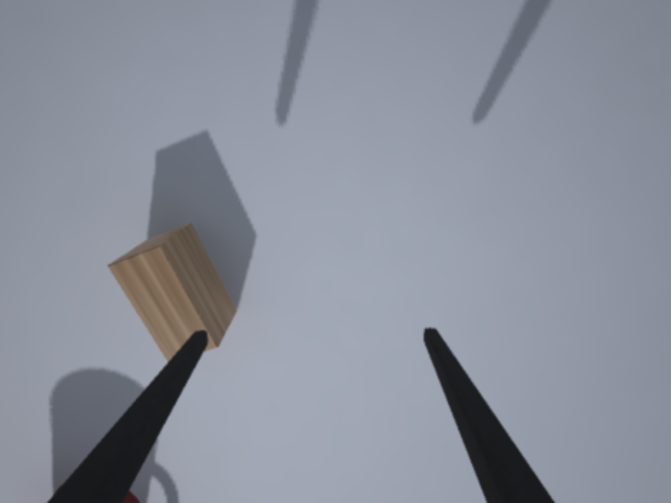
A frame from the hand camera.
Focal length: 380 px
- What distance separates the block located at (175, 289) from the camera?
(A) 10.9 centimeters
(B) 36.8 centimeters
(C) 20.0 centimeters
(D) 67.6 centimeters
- C
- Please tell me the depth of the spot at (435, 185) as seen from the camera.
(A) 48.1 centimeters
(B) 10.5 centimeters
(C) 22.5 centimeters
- C
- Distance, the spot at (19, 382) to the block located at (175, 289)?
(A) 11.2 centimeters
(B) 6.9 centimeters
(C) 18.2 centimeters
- C
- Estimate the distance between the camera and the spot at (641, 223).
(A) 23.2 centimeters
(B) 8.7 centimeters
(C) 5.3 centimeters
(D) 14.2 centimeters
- A
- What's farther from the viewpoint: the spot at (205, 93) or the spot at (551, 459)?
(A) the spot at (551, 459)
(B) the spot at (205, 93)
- A
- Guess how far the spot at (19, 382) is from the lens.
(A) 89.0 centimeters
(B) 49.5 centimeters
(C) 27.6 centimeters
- C
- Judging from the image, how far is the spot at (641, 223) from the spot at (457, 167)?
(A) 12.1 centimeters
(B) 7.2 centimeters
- A
